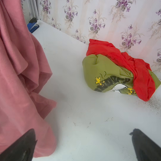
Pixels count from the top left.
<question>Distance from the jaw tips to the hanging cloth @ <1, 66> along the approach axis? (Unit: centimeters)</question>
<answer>6.7 cm from the fingertips.</answer>
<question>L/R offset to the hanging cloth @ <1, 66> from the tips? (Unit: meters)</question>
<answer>I'd say 0.110 m left.</answer>
